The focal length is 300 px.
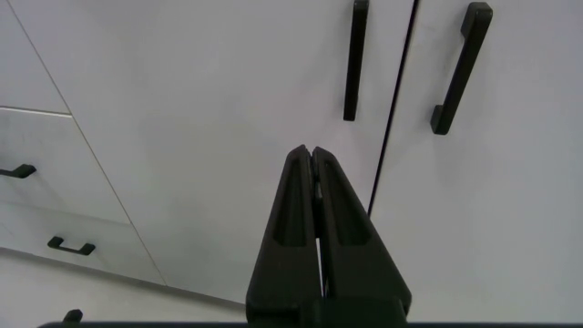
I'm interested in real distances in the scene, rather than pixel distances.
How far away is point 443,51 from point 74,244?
731 mm

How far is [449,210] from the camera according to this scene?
32.1 centimetres

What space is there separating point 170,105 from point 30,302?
2.441 ft

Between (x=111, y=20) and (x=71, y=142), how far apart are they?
0.209 m

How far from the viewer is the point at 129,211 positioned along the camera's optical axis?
18.69 inches

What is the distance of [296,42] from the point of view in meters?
0.246

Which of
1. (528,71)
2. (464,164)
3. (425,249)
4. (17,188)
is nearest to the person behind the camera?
(528,71)

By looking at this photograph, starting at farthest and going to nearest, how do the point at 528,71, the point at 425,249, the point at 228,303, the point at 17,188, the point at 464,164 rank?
the point at 228,303 > the point at 17,188 > the point at 425,249 > the point at 464,164 > the point at 528,71

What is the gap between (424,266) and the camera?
389 mm

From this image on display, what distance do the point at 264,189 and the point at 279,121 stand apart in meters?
0.108

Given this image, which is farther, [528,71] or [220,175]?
[220,175]

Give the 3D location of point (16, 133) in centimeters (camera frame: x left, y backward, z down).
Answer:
(38.2, -40.8, -4.4)

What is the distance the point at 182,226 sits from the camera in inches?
18.43

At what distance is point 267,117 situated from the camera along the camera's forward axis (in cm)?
30.3

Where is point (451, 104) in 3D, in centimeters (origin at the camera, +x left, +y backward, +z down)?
(-12.3, -22.6, -4.6)

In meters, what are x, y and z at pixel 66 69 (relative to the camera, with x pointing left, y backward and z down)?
(0.242, -0.315, -0.103)

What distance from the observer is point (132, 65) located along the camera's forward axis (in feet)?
0.962

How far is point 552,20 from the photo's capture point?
196 millimetres

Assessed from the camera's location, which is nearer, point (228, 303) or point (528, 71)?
point (528, 71)

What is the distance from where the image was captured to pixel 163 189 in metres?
0.417

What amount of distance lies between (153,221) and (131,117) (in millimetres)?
205

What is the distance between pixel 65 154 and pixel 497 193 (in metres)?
0.540
